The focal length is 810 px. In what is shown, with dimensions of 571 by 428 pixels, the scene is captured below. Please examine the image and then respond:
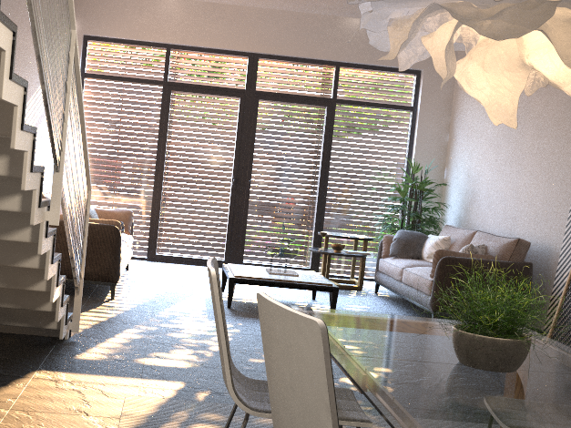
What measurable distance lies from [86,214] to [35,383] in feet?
4.73

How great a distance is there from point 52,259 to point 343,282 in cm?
656

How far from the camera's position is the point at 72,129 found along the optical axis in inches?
170

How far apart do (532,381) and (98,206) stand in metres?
8.88

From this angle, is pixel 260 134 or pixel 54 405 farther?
pixel 260 134

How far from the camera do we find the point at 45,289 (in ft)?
15.1

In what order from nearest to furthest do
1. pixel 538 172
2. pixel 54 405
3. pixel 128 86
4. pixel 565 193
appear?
pixel 54 405 < pixel 565 193 < pixel 538 172 < pixel 128 86

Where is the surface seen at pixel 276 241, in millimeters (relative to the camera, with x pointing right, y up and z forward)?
(-129, -379, 11032)

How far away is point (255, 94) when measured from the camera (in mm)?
10827

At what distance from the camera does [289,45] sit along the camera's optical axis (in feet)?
35.3

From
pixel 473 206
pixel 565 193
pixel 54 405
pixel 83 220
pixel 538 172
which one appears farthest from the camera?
pixel 473 206

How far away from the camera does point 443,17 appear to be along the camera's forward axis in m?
2.69

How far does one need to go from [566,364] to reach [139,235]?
8.53 metres

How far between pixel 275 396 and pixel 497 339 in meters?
0.72

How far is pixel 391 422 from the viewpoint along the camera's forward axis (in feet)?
5.98

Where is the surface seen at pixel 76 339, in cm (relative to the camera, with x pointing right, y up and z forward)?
(-145, -87, 550)

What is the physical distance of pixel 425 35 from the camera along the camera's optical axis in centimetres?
252

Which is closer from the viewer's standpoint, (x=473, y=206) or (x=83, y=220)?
(x=83, y=220)

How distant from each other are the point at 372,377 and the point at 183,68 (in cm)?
899

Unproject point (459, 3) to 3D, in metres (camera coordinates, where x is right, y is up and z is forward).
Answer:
(0.48, 0.59, 2.30)

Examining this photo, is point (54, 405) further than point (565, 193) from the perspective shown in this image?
No

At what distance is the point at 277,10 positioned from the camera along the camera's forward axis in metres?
10.7

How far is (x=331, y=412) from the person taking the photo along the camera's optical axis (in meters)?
1.87
